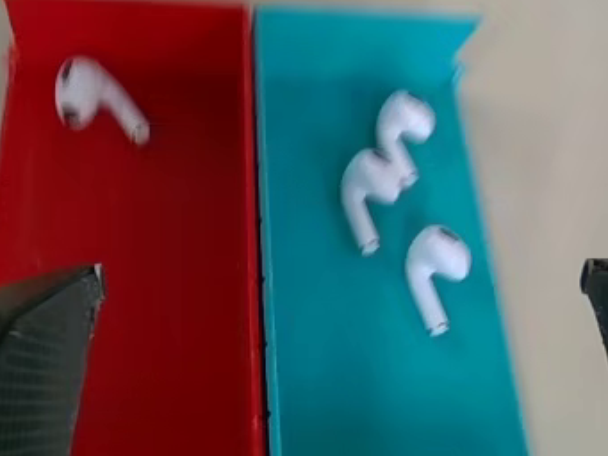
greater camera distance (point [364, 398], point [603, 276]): point [364, 398]
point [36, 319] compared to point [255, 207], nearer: point [36, 319]
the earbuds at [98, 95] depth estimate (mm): 228
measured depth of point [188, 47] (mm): 231
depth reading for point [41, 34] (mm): 221
